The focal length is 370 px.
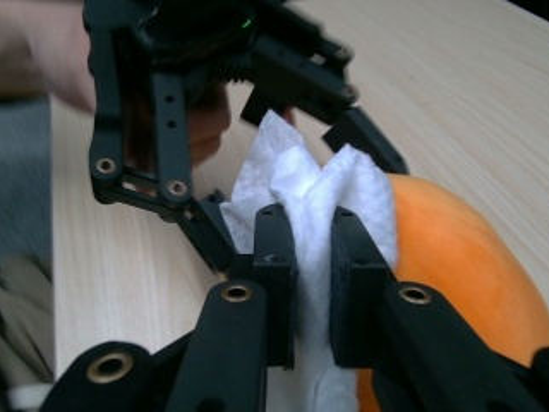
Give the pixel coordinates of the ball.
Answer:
(460, 258)

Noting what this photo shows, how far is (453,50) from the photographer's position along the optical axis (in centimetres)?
43.0

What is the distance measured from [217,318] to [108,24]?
0.403ft

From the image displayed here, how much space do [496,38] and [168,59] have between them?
46.7cm

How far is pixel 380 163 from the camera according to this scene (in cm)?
16.1

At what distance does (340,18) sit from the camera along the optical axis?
1.574 ft

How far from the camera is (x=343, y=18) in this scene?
0.480 meters

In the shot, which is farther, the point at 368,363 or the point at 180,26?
the point at 180,26

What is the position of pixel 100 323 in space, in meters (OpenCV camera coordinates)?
(-0.096, 0.065, 0.202)

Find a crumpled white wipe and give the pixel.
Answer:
(331, 187)

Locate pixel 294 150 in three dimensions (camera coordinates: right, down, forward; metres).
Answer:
(0.006, -0.017, 0.111)

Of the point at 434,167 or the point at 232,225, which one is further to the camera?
the point at 434,167

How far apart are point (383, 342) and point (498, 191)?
261mm

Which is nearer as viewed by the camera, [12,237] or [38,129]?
[12,237]

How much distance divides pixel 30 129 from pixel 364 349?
1620 millimetres

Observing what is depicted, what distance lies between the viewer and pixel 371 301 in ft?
0.237

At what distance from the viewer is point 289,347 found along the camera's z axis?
7.6 centimetres

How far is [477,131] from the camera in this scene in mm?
330

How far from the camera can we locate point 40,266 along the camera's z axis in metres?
0.353
